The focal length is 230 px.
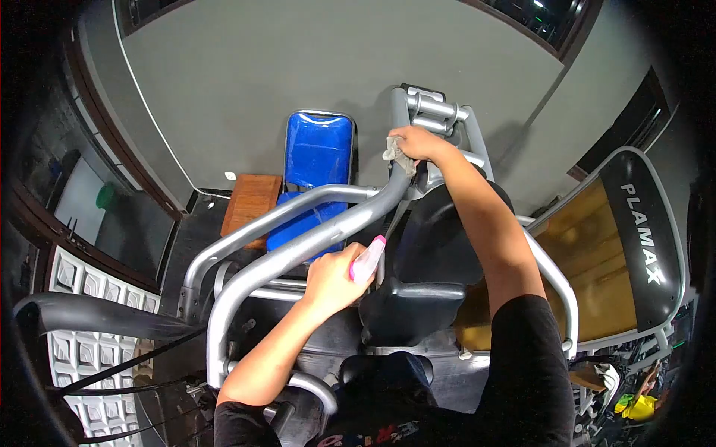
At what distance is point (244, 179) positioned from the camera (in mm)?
1298

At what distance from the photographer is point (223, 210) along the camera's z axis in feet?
5.281

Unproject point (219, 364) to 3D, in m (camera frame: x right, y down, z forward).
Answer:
(-0.262, 0.250, 0.331)

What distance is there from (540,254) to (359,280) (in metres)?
0.505

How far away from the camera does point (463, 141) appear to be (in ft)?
2.074

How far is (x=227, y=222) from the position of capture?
120.5 cm

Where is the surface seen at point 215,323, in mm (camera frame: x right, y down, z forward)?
(-273, 173, 360)

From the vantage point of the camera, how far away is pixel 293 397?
1.293 m

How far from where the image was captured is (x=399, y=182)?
19.01 inches

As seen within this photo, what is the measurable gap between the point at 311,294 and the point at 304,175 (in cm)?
92.3

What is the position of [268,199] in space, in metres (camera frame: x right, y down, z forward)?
(-0.523, -0.213, 1.289)

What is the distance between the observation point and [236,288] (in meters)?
0.386

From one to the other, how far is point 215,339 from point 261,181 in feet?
3.791

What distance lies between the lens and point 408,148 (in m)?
0.398

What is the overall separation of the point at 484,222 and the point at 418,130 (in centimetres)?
21.2

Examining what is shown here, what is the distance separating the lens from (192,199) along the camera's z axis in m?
1.481

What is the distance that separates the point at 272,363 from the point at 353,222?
296mm

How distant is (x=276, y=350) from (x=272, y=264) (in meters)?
0.169
